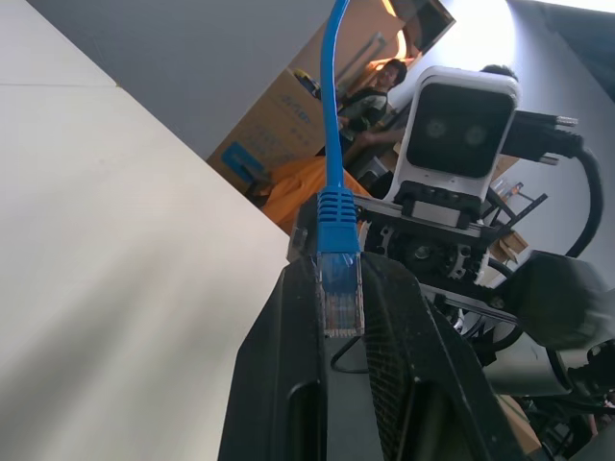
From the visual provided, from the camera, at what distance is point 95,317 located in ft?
0.822

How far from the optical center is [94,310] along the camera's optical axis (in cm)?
25.3

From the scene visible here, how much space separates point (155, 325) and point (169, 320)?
15mm

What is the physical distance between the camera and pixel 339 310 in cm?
9.2

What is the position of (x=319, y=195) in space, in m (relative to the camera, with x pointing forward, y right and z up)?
(0.116, 0.004, 0.011)

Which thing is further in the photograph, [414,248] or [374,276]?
[414,248]

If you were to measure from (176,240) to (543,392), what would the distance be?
33.9 centimetres

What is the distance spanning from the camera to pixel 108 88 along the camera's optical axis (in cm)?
53.7

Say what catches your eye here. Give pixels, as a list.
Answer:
- clear plug (340,300)

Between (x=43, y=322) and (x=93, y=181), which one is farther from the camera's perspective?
(x=93, y=181)

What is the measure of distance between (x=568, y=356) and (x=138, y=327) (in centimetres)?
29.9

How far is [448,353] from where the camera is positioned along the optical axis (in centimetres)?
6.3

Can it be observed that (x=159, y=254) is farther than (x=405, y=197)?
Yes

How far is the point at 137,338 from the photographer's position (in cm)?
26.3

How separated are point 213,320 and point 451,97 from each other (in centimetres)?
26.6

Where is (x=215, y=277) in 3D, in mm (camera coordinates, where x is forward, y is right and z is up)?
(387, -93, -46)

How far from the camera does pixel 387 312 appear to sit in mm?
71

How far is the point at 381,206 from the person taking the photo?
0.182 metres
